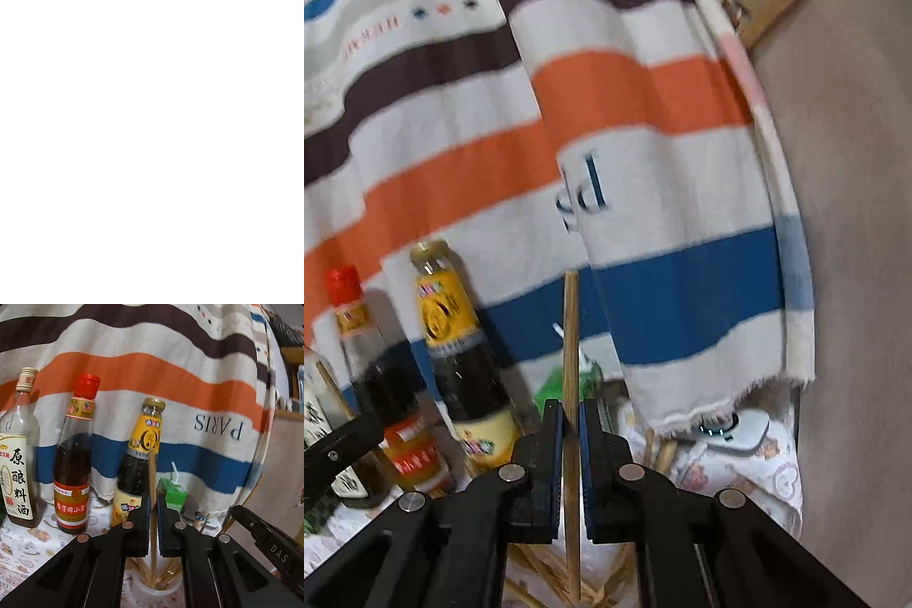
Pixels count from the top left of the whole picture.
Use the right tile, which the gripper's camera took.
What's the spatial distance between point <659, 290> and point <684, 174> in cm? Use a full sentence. The real-world distance between point <659, 290> and point <684, 174> is approximately 8.6 centimeters.
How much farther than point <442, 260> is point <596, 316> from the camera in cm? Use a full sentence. Relative to point <442, 260>, point <596, 316> is further back by 6.1 centimeters.
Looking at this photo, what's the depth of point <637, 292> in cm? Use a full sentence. In camera coordinates, point <637, 292> has a depth of 19.0 centimeters.
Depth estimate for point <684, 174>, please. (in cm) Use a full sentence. Point <684, 174> lies at roughly 20.6 centimeters from the camera.
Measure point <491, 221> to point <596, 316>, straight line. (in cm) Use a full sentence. The actual distance between point <491, 221> and point <596, 316> is close to 12.4 centimeters.
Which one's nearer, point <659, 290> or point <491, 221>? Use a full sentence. Looking at point <659, 290> and point <491, 221>, what sits nearer the lens is point <659, 290>.
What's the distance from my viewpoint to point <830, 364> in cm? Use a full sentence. In this image, the depth of point <830, 364> is roughly 20.5 centimeters.
